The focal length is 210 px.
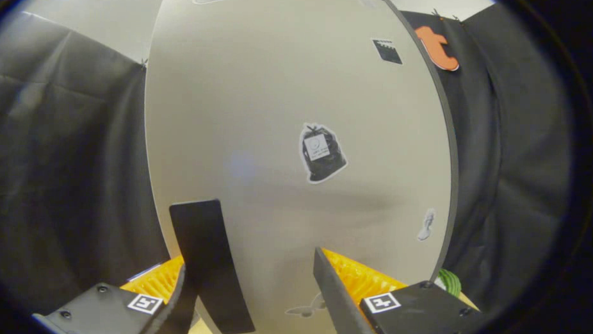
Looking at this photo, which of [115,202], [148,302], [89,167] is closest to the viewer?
[148,302]

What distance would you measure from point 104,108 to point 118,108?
0.076 meters

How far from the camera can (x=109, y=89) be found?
0.529 meters

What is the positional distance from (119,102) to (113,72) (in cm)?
17.5

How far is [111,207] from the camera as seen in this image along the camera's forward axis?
0.517 meters

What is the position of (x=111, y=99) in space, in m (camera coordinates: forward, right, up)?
(0.548, -0.719, 0.317)

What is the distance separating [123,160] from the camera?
1.981 ft

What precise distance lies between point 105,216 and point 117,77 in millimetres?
658

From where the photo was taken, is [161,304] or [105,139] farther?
[105,139]

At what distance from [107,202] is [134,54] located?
900 mm

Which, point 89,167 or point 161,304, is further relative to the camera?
point 89,167

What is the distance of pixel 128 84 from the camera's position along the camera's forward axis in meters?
0.636

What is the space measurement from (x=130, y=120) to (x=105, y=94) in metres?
0.184

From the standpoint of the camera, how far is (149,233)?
2.100ft

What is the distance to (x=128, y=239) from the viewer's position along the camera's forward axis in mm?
547

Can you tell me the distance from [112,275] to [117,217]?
0.261 m

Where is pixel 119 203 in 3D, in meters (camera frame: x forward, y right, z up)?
(0.554, -0.639, -0.155)

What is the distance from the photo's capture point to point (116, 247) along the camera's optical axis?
1.592 ft

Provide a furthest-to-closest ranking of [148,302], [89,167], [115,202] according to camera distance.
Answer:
[115,202] → [89,167] → [148,302]

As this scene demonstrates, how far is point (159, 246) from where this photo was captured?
25.94 inches

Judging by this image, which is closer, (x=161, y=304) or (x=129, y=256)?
(x=161, y=304)

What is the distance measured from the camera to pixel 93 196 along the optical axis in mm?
448

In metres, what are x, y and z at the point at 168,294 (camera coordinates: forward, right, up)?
(0.071, -0.061, -0.074)
